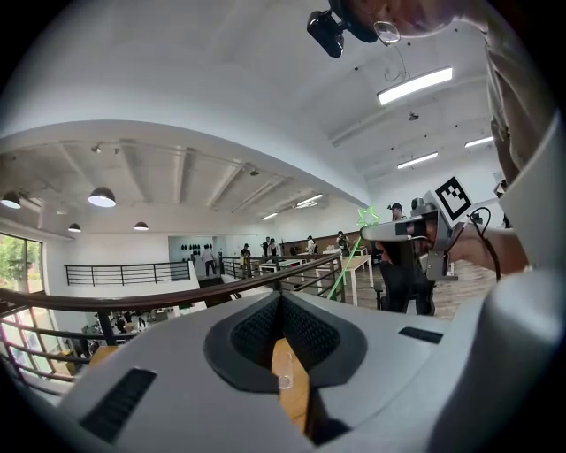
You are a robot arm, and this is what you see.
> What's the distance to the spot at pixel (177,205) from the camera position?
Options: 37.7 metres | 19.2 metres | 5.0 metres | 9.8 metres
5.0 metres
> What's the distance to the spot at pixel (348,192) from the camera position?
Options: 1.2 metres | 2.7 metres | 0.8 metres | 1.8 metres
2.7 metres
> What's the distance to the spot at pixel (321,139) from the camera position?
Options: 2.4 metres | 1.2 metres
2.4 metres
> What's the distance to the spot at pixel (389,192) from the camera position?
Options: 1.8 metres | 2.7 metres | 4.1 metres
4.1 metres
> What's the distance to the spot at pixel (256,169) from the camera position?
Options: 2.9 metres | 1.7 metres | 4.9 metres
2.9 metres
